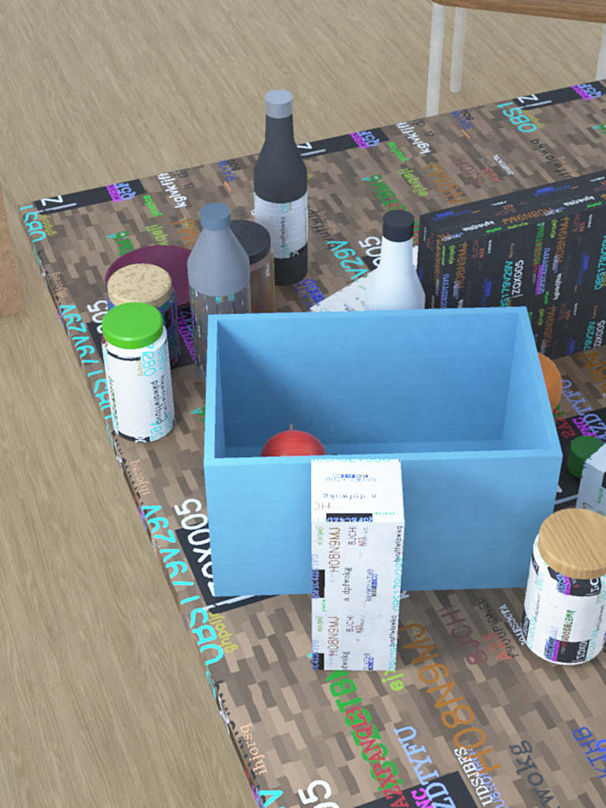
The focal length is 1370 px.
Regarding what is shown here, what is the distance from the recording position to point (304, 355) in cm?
131.3

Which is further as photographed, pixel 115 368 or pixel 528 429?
pixel 115 368

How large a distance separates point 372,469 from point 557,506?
0.305m

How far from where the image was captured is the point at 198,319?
1.417 meters

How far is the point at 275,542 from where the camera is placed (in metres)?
1.207

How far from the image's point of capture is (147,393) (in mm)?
1352

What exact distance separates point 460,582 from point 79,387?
1.634m

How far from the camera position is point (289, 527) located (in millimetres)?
1194

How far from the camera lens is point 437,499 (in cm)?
117.6

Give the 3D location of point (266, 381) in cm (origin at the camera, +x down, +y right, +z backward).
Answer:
(-2.2, -3.6, -133.4)

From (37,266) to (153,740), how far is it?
1290 millimetres

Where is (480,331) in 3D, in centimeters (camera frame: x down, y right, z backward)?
(-6.9, 16.8, -129.9)

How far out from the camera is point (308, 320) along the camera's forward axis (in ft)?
4.213

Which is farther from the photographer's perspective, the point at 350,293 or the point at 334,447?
the point at 350,293

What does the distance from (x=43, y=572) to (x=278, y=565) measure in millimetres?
1263

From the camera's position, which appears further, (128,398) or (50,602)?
(50,602)

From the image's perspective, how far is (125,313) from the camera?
4.376 ft
